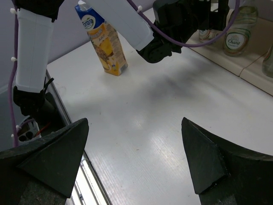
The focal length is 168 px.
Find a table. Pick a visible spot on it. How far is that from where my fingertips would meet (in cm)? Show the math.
Where the fingertips would meet: at (133, 122), depth ≈ 14.9 cm
Table: at (134, 162), depth ≈ 39.0 cm
Forward = object depth - fingertip depth = 39.0 - 14.9 = 24.1 cm
Right of the fingertips ≈ -0.7 cm
Down from the fingertips ≈ 12.3 cm
Total distance = √(forward² + right² + down²) = √(24.1² + (-0.7)² + 12.3²) = 27.1 cm
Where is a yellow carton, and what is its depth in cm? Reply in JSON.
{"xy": [104, 47], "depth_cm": 48.9}
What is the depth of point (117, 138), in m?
0.44
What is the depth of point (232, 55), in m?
0.49
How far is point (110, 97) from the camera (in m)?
0.53
